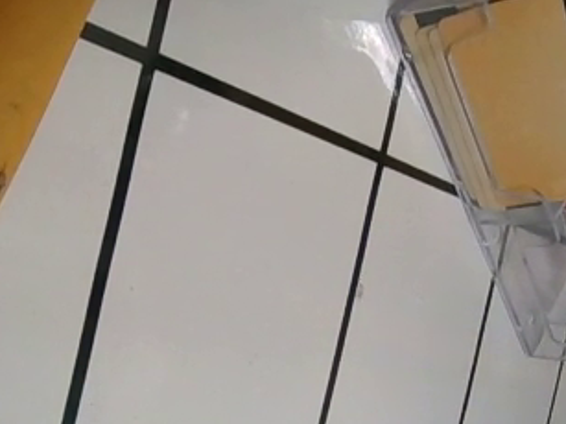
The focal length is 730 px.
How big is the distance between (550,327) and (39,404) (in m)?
0.28

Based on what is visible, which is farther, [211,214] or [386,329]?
[386,329]

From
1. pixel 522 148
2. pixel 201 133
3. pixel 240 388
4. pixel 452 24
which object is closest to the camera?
pixel 201 133

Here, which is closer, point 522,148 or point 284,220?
point 284,220

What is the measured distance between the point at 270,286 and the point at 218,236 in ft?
0.09

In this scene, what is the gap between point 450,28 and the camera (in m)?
0.23

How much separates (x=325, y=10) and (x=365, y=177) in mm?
55

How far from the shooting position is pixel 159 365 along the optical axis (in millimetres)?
184

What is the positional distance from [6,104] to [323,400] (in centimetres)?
15.5

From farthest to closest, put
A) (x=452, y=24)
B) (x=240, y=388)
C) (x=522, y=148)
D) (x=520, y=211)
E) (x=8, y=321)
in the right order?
1. (x=520, y=211)
2. (x=522, y=148)
3. (x=452, y=24)
4. (x=240, y=388)
5. (x=8, y=321)

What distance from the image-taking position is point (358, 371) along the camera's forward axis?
25.1 centimetres

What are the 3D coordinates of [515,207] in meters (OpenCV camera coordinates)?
(0.088, -0.001, 0.284)

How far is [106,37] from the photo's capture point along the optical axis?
160 mm

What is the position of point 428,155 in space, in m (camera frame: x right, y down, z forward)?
(0.051, -0.020, 0.265)

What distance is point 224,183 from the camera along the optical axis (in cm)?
19.3

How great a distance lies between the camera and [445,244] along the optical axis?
282 millimetres

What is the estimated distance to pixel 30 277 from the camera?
153 mm

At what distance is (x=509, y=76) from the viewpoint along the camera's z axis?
240 mm

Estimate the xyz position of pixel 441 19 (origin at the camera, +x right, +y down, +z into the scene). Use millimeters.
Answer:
(48, -59, 231)

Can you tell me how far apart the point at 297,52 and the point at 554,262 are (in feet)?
0.69

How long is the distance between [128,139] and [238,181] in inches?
1.51

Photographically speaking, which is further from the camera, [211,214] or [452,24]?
[452,24]

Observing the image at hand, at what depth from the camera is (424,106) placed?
25.9 cm
